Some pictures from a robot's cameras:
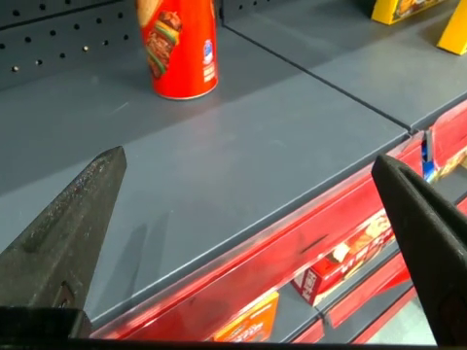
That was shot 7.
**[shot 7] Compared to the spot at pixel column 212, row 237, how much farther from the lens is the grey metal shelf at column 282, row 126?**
Around 7.6 cm.

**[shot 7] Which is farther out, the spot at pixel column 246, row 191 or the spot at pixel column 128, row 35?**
The spot at pixel column 128, row 35.

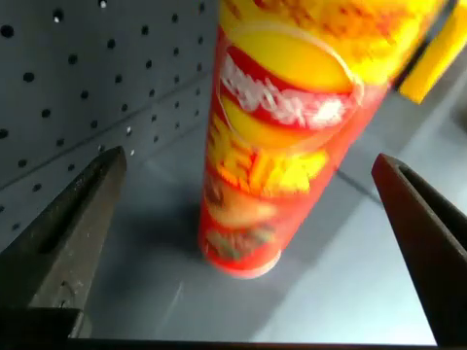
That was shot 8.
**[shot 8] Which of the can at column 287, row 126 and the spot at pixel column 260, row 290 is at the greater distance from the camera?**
The spot at pixel column 260, row 290.

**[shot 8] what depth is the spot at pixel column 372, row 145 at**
Around 31.4 cm.

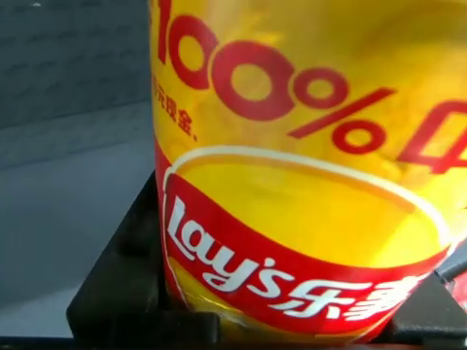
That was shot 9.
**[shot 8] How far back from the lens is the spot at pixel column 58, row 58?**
Around 16.3 cm.

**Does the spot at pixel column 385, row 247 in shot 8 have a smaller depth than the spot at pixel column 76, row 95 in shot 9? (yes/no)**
Yes.

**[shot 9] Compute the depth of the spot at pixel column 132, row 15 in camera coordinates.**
Around 28.7 cm.

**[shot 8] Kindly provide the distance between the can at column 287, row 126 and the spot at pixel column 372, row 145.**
Around 23.3 cm.

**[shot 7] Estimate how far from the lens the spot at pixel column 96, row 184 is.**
Around 10.1 cm.

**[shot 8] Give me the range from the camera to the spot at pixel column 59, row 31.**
Around 15.6 cm.

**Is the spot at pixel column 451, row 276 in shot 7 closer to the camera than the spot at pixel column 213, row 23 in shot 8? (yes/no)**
Yes.

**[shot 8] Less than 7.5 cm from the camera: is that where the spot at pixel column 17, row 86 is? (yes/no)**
No.

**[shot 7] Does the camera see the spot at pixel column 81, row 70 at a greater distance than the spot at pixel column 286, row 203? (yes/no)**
Yes.

